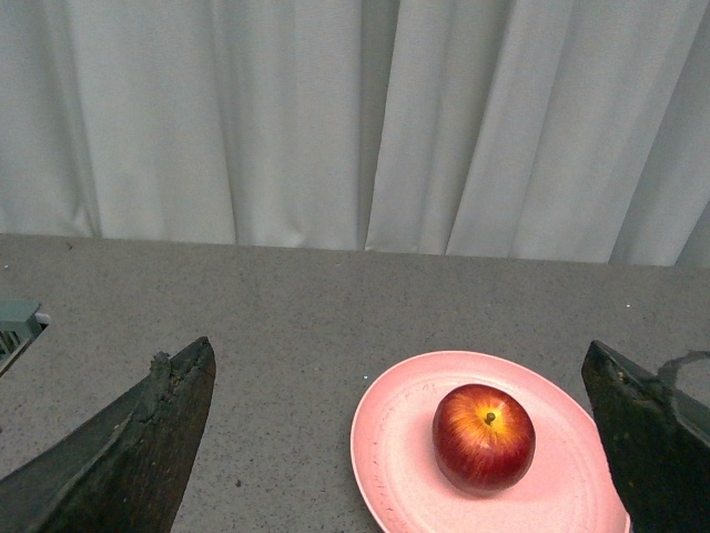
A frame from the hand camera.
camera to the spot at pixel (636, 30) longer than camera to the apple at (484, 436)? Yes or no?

Yes.

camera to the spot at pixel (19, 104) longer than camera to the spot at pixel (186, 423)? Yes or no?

Yes.

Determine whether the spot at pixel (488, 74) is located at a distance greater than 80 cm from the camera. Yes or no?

No.

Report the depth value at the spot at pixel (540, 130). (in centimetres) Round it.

58 cm.

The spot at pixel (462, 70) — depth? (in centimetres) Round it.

56 cm.

